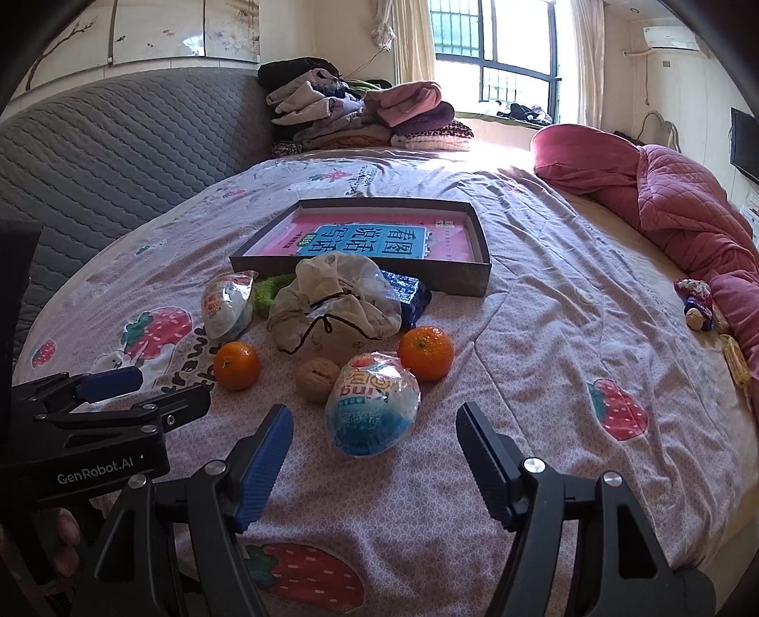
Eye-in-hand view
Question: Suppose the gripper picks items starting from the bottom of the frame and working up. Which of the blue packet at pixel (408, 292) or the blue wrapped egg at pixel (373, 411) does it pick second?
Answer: the blue packet

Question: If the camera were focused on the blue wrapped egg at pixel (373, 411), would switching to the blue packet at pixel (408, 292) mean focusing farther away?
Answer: yes

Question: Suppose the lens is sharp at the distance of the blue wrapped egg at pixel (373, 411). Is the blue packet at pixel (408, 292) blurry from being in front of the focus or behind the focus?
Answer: behind the focus

